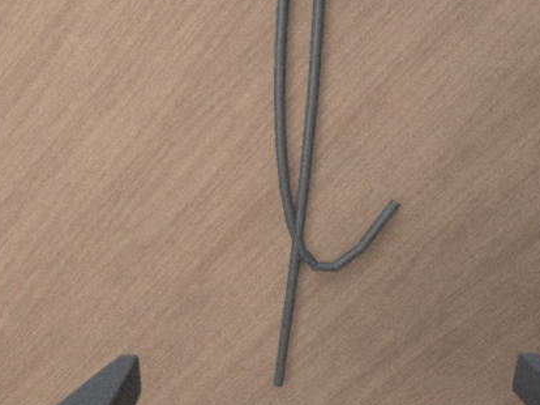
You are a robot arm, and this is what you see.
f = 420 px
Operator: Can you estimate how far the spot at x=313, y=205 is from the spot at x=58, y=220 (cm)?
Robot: 14.9 centimeters
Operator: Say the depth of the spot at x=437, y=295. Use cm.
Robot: 25.5 centimeters
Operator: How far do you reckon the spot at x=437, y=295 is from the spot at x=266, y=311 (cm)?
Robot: 10.5 centimeters
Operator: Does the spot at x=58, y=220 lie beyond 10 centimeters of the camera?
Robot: yes
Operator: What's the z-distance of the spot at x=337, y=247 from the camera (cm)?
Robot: 24.7 centimeters
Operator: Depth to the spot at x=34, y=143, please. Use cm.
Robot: 22.9 centimeters
